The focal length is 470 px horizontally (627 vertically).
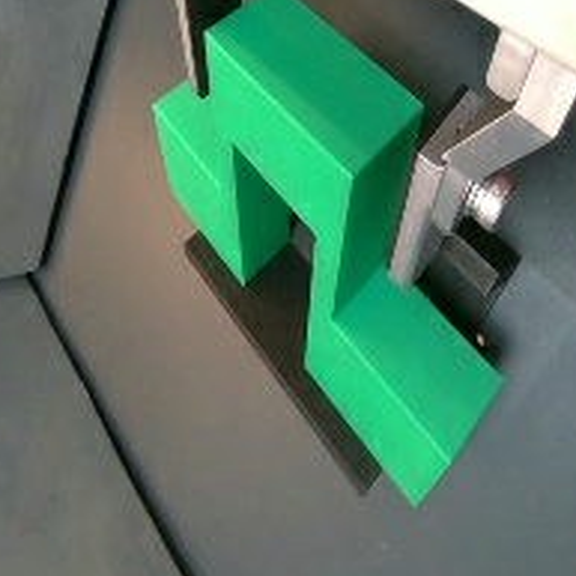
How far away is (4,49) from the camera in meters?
0.297

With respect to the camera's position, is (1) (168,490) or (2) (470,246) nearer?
(2) (470,246)

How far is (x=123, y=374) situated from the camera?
0.325 meters

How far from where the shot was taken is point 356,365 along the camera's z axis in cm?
16.2

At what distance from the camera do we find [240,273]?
0.213m

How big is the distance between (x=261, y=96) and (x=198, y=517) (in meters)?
0.226

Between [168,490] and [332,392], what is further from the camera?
[168,490]

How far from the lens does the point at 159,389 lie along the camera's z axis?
1.000 feet

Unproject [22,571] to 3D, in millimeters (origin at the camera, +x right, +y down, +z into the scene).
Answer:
(-169, 135, 299)

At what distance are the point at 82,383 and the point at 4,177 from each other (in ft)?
0.417

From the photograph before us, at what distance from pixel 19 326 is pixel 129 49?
0.191 m

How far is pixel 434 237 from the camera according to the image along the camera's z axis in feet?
0.402

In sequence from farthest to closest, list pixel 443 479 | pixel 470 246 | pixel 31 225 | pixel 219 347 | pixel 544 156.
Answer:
pixel 31 225, pixel 219 347, pixel 443 479, pixel 544 156, pixel 470 246

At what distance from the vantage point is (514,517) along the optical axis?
0.191 metres

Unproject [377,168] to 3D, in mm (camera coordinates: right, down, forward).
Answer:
(24, -24, 123)

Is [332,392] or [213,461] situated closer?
[332,392]

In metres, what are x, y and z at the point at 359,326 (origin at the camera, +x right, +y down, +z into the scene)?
(0.024, 0.010, 0.161)

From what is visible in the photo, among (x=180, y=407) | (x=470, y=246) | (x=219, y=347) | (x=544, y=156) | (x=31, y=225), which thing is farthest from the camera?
(x=31, y=225)

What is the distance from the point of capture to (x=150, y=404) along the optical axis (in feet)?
1.020

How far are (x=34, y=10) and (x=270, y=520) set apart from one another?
0.280m

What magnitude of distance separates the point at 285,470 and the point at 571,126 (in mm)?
179

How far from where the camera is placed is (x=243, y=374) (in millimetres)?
264

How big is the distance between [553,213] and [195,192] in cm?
14.6
